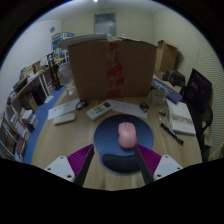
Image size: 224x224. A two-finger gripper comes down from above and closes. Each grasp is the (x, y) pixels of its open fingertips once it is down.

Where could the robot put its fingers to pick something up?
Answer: [[138, 109], [149, 105]]

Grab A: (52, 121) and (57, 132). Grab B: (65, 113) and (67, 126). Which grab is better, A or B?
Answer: B

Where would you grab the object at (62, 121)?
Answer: [[61, 115], [67, 125]]

